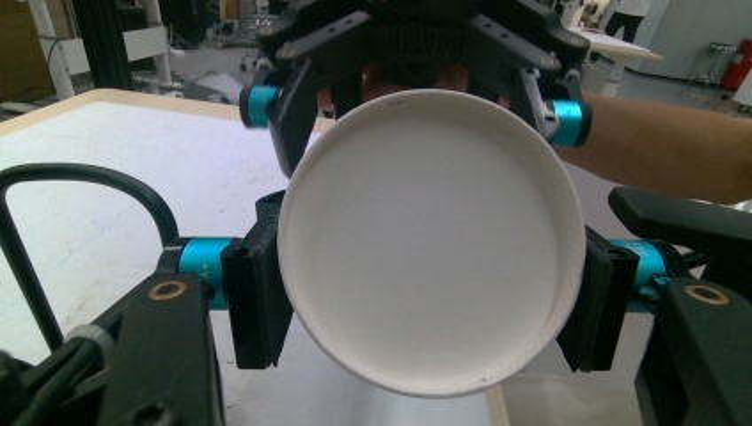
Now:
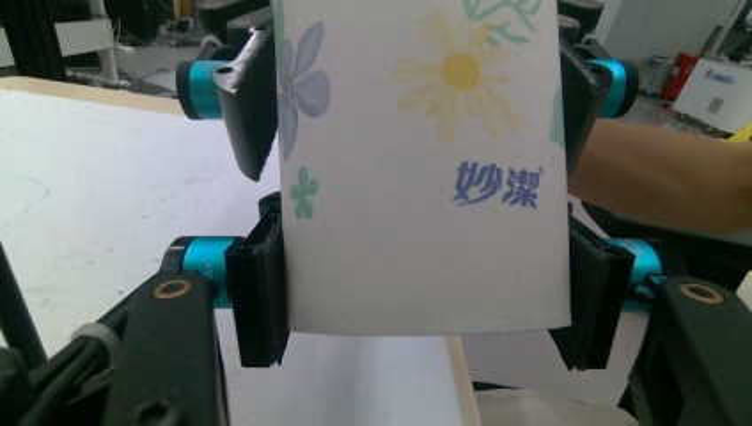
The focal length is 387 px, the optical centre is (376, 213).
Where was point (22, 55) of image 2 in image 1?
[96, 63]
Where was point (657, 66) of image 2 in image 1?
[716, 54]
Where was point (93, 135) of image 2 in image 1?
[171, 140]
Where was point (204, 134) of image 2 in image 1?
[262, 138]
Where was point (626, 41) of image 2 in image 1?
[681, 29]
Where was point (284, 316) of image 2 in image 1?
on the gripper
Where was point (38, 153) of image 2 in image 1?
[131, 157]
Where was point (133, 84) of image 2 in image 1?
[186, 86]
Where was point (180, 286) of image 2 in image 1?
on the gripper
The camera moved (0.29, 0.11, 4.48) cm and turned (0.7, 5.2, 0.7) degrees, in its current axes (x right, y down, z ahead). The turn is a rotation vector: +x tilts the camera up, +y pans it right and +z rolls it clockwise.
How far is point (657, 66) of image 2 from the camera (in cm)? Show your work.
Same point in image 1: (716, 54)
Lens distortion: small
Corrected for the turn = (716, 54) rotated by (-0.7, -5.2, -0.7) degrees = (655, 67)
Disparity in x = 655 − 657 = -2 px, too small to triangulate
Depth by eye ≈ 447.2 cm
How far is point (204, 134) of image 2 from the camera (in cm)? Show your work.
Same point in image 1: (262, 138)
Lens distortion: small
Corrected for the turn = (262, 138) rotated by (-0.7, -5.2, -0.7) degrees = (222, 142)
Disparity in x = 222 − 204 = 18 px
Pixels from centre = 222 − 376 = -154 px
Depth = (focal length × move right − pixels from centre × move ahead) ÷ disparity = (387 × 0.29 − (-154) × 4.48) ÷ 18 = (112.23 − (-689.92)) ÷ 18 = 802.15 ÷ 18 = 44.6 cm
